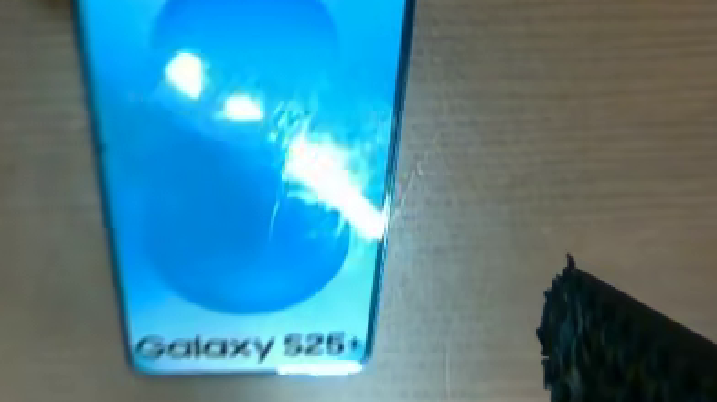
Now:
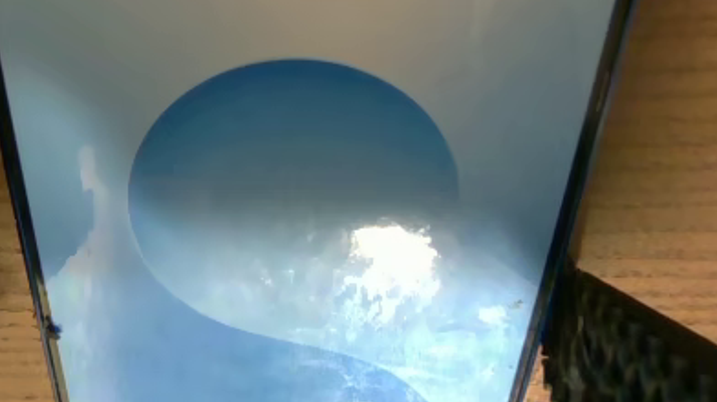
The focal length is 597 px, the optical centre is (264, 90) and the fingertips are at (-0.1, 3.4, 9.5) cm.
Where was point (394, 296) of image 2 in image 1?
[307, 115]
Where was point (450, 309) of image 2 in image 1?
[344, 123]
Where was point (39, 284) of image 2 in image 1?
[95, 116]
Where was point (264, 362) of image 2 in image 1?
[239, 162]
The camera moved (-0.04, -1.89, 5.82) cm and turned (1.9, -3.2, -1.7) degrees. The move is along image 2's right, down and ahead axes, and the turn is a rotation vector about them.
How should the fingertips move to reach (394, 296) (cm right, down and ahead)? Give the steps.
In image 1: (307, 115)
Lens distortion: small
Corrected for the turn = (307, 115) rotated by (-1.9, 3.2, 1.7) degrees = (340, 137)
Disparity in y = 137 − 296 = -159 px
Pixels from centre = 137 − 90 = 47 px
Depth = (focal length × move down − pixels from centre × move ahead) / disparity = (597 × (-1.89) − 47 × 5.82) / (-159) = (-1128.33 − 273.54) / (-159) = -1401.87 / (-159) = 8.8 cm
Right of the camera = (x − centre x) × depth / focal length = (394 − 264) × 8.8 / 597 = 1.9 cm
Down from the camera = (y − centre y) × depth / focal length = (296 − 90) × 8.8 / 597 = 3.0 cm
From the fingertips = (right, down, depth) − fingertips = (1.9, 3.0, 8.8) − (-0.1, 3.4, 9.5) = (2.0, -0.4, -0.7) cm
Is that point where the fingertips would close? maybe
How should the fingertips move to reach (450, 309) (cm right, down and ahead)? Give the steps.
In image 1: (344, 123)
Lens distortion: small
Corrected for the turn = (344, 123) rotated by (-1.9, 3.2, 1.7) degrees = (377, 146)
Disparity in y = 146 − 309 = -163 px
Pixels from centre = 146 − 90 = 56 px
Depth = (focal length × move down − pixels from centre × move ahead) / disparity = (597 × (-1.89) − 56 × 5.82) / (-163) = (-1128.33 − 325.92) / (-163) = -1454.25 / (-163) = 8.9 cm
Right of the camera = (x − centre x) × depth / focal length = (450 − 264) × 8.9 / 597 = 2.8 cm
Down from the camera = (y − centre y) × depth / focal length = (309 − 90) × 8.9 / 597 = 3.3 cm
From the fingertips = (right, down, depth) − fingertips = (2.8, 3.3, 8.9) − (-0.1, 3.4, 9.5) = (2.9, -0.1, -0.6) cm
Is that point where the fingertips would close? maybe
